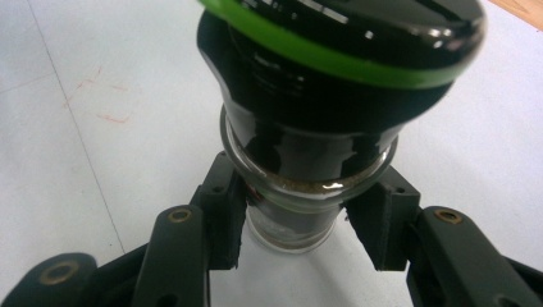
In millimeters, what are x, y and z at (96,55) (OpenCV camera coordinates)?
(-117, -65, 185)

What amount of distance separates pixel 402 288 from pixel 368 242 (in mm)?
54

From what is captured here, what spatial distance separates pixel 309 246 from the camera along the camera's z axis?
0.386 feet

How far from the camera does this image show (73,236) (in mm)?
129

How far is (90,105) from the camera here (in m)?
0.17

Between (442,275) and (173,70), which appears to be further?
(173,70)

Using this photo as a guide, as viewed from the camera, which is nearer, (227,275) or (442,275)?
(442,275)

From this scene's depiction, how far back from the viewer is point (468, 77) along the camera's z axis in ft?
0.57

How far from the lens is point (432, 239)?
0.200 ft

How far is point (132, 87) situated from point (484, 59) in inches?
8.97

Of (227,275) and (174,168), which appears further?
(174,168)

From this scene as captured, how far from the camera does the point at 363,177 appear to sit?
0.209 feet

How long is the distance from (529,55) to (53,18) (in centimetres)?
33.3

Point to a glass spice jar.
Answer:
(307, 192)

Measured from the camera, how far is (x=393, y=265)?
0.08 meters

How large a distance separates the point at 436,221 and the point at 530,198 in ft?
0.38

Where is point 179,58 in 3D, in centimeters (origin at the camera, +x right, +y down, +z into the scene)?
(-6.0, -6.3, 18.4)

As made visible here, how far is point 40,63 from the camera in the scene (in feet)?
0.60
